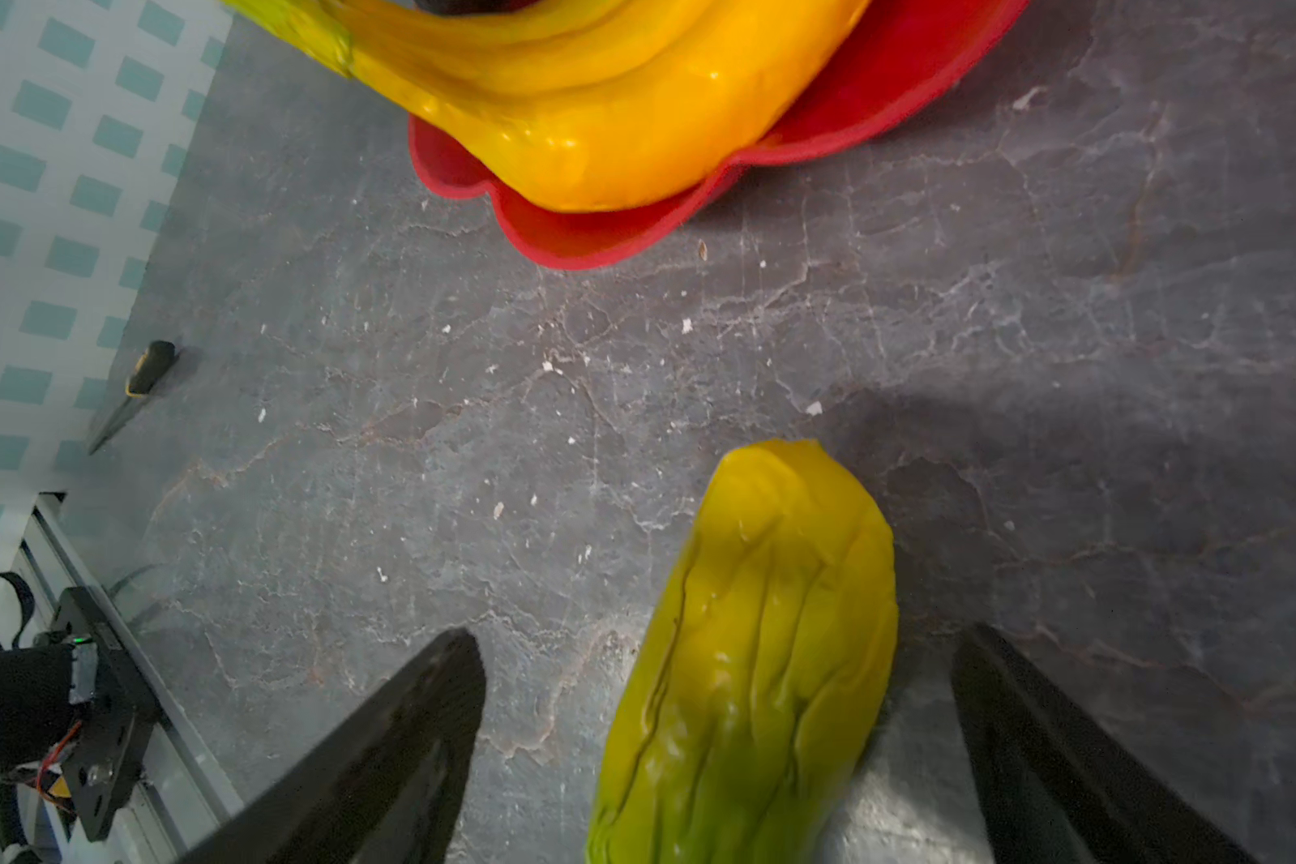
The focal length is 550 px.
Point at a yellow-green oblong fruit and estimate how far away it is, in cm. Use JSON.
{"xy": [755, 690], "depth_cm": 10.1}
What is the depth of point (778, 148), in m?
0.116
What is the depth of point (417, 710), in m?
0.076
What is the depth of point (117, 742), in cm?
30.8
